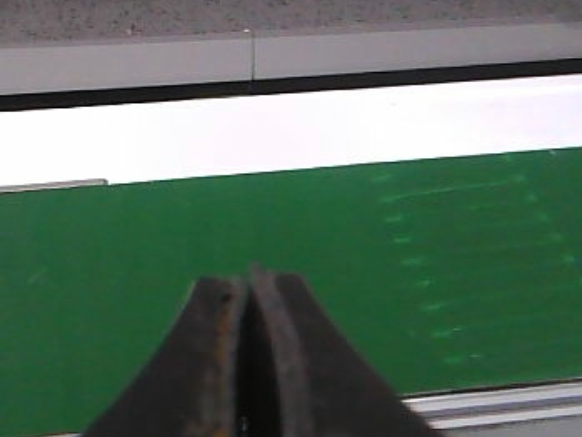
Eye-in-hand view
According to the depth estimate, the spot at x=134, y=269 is 38.6 cm from the camera.
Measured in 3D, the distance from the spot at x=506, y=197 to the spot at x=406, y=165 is 5.4 cm.
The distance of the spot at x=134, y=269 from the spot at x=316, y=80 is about 29.7 cm.
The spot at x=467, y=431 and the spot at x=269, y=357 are 27.5 cm apart.
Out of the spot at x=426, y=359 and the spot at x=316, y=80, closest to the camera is the spot at x=426, y=359.
